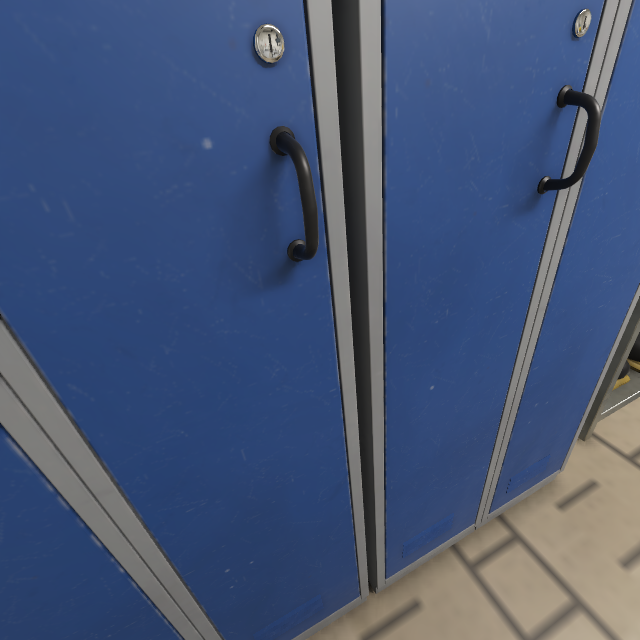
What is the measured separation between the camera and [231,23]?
22.9cm

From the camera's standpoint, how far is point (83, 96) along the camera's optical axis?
0.215 metres

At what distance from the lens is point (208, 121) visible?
0.248 m

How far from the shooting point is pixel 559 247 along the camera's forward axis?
1.617 feet

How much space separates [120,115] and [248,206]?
0.100 meters

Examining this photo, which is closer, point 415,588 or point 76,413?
point 76,413

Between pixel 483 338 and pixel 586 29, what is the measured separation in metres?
0.354

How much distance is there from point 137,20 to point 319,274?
0.218 m

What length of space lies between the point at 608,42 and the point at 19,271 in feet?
1.909

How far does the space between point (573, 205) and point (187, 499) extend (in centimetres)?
60.5

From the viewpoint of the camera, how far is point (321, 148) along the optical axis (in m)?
0.291

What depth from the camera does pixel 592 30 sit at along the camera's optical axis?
13.86 inches

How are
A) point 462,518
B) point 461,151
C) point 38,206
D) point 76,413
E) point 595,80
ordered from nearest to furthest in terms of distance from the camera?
point 38,206 → point 76,413 → point 461,151 → point 595,80 → point 462,518

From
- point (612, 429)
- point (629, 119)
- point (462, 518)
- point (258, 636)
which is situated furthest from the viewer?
point (612, 429)

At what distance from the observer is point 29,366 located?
0.271 m

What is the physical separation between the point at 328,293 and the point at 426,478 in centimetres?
45.6

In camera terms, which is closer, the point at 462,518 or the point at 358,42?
the point at 358,42

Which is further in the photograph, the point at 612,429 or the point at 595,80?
the point at 612,429

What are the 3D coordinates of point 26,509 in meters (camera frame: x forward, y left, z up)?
(0.324, 0.269, -0.174)

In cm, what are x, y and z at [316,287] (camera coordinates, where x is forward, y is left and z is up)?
(35.0, 0.3, 3.2)

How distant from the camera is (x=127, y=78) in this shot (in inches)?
8.65

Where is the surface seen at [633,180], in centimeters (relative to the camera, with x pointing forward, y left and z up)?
(49.6, -44.0, 19.6)

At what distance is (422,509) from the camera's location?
68.9 cm
